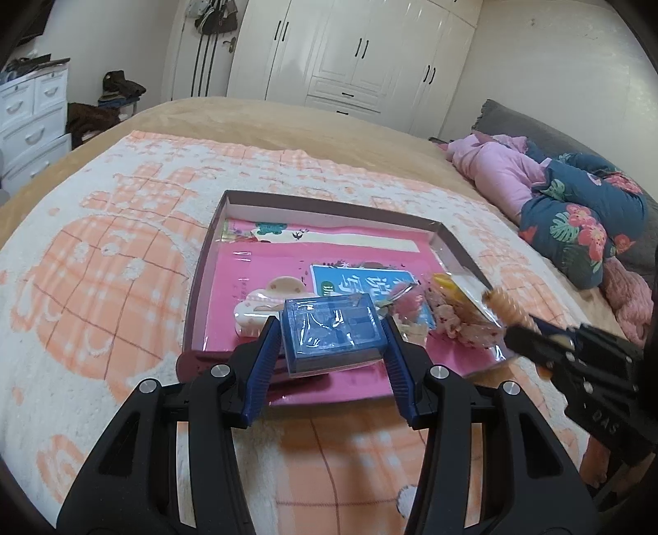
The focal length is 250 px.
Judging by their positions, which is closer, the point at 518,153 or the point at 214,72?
the point at 518,153

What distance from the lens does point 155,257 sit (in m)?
0.200

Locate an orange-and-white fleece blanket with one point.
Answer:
(102, 255)

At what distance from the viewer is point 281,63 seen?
1823 millimetres

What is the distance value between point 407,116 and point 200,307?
2859mm

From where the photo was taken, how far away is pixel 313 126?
2.777 feet

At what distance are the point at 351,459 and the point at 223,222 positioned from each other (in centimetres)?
25.2

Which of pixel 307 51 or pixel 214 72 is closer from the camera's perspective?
pixel 307 51

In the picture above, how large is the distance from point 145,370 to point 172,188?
0.260 m

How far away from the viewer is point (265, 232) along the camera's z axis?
27.7cm

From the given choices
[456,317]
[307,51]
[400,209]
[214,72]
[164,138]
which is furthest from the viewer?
[214,72]

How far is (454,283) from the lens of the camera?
0.238 meters

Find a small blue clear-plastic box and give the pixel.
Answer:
(332,333)

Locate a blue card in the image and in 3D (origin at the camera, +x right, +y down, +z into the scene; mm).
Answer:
(362,284), at (34, 22, 251)

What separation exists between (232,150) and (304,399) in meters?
0.467

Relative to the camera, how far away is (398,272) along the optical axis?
28.4 centimetres

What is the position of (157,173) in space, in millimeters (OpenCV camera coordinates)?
(-272, -142, 319)

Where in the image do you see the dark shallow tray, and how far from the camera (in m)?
[213, 230], 0.212 m

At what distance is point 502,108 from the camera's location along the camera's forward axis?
56.14 inches

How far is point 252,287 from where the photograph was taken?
21.4cm

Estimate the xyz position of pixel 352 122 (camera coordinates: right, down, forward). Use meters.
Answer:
(0.133, -0.774, 1.249)
